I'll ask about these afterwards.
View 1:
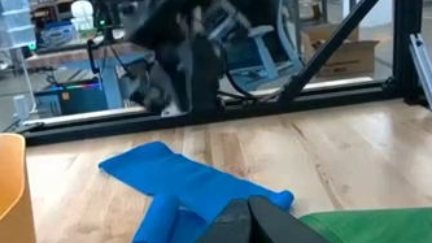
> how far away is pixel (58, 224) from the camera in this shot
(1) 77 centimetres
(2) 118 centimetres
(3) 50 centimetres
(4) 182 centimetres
(3)
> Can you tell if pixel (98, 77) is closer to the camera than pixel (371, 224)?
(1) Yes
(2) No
(2)
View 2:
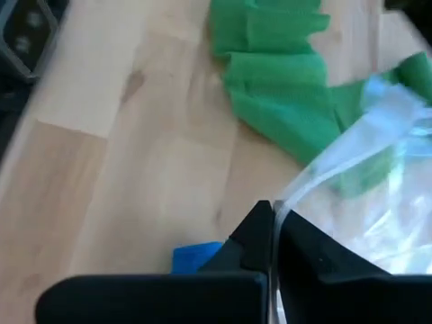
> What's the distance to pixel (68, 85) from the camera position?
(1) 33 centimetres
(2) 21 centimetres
(2)
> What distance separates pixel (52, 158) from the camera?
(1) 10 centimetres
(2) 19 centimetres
(2)
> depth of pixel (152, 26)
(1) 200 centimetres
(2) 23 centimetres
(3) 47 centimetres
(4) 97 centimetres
(2)
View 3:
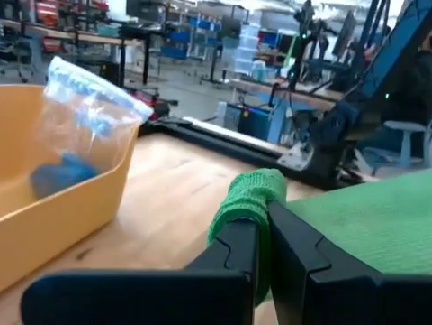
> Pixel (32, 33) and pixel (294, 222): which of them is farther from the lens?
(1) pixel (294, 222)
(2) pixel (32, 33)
(2)
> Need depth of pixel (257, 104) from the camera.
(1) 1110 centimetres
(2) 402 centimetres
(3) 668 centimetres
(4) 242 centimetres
(4)
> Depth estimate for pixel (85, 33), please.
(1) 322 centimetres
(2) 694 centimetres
(1)
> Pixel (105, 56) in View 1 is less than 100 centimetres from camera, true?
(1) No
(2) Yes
(1)
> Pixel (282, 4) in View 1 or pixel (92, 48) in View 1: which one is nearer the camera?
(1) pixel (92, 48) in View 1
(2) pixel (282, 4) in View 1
(1)
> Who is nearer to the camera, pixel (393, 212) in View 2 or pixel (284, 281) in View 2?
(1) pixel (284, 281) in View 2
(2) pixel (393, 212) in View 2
(1)
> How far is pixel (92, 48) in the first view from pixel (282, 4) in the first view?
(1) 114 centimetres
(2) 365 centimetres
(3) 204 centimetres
(1)
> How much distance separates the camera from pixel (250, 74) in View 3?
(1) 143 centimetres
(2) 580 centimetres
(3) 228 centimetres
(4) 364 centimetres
(3)
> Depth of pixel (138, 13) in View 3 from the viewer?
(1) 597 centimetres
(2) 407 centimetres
(2)
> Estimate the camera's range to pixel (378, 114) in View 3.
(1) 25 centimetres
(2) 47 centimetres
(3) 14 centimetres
(2)
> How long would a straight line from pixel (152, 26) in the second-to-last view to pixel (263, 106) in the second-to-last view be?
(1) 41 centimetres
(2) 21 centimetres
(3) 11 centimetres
(3)
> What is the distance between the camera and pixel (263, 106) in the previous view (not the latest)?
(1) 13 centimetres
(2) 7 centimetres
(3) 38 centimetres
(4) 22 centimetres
(4)
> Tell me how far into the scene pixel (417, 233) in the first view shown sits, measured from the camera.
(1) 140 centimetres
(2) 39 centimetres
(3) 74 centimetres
(2)
